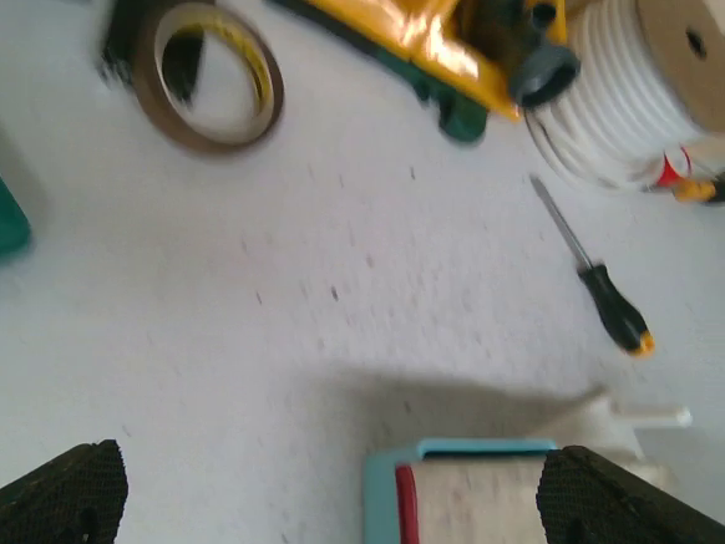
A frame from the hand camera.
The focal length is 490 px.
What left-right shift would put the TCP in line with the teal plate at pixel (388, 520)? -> Roughly 3.0 cm to the right for the teal plate at pixel (388, 520).
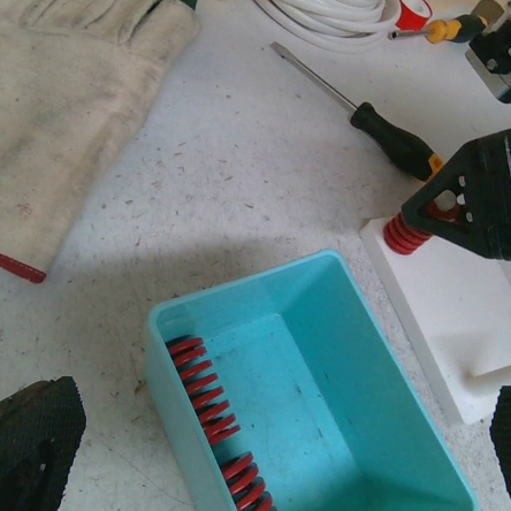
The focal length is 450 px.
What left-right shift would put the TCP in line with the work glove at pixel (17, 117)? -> Roughly 16.4 cm to the left for the work glove at pixel (17, 117).
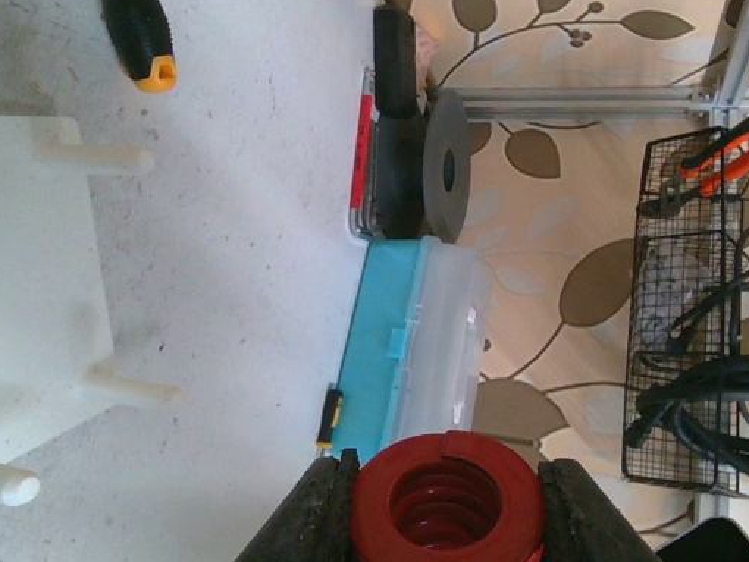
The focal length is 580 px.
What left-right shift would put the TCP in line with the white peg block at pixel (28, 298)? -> Roughly 20.9 cm to the left for the white peg block at pixel (28, 298).
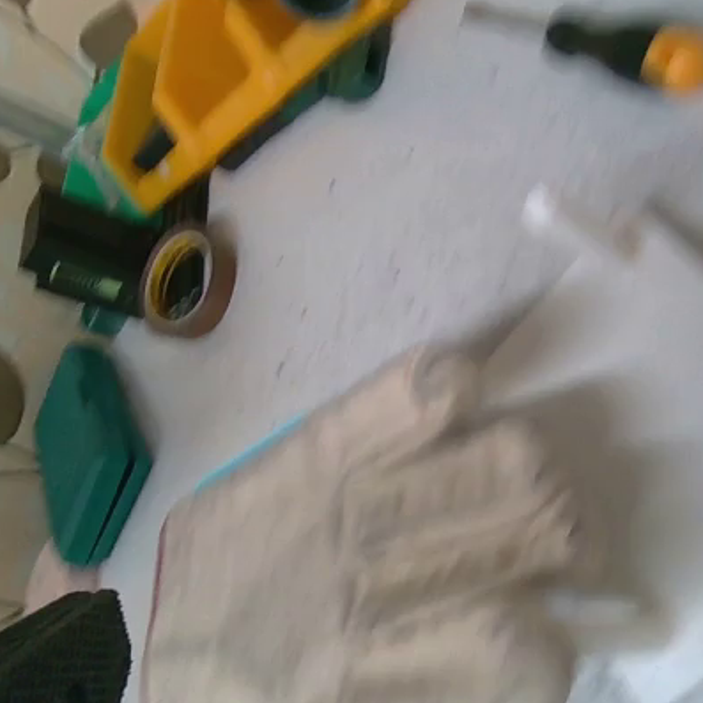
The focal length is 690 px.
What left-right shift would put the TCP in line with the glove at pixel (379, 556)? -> Roughly 1.4 cm to the left for the glove at pixel (379, 556).
